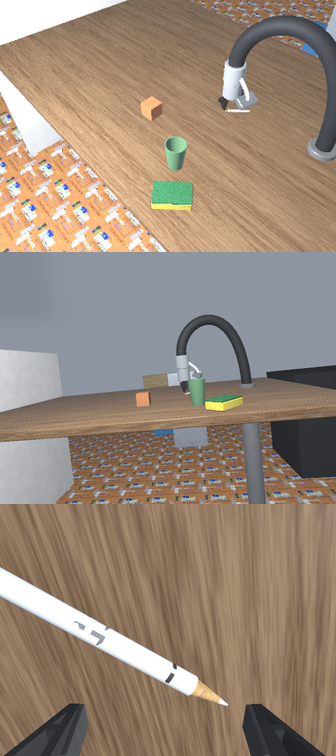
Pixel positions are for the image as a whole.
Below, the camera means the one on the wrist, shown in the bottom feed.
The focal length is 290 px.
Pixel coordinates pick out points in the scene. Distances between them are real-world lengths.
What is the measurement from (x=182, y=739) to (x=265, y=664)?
44 millimetres

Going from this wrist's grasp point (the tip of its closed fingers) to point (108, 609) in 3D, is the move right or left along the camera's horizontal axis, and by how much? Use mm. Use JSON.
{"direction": "left", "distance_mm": 17}

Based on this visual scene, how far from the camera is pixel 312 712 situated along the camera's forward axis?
4.22 inches

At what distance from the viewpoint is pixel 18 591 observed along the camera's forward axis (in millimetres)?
80

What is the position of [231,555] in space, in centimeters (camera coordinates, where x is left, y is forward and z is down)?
(-1.8, 8.2, -2.0)

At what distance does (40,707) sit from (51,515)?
0.221 ft

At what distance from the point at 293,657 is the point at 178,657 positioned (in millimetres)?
38

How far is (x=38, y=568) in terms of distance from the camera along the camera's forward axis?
0.276 ft

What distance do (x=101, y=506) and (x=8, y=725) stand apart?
88 mm

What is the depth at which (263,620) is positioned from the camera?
9.1cm

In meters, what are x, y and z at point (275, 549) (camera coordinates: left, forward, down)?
(-0.029, 0.081, -0.022)

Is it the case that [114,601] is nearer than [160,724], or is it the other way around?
[114,601]

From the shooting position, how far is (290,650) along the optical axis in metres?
0.10

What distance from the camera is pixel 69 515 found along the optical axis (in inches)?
3.05

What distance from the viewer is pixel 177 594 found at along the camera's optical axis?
87mm

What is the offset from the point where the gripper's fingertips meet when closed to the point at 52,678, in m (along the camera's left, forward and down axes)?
(0.039, 0.013, -0.009)

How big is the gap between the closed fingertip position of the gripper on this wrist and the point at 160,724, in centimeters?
2.4

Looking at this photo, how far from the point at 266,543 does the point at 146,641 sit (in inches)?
1.81

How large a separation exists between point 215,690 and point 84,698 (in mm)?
47

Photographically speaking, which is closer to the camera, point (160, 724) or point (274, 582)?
point (274, 582)

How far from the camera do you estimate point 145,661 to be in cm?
9.0

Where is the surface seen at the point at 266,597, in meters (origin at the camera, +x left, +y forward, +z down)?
(-0.029, 0.087, -0.010)

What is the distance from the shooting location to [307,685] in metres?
0.10
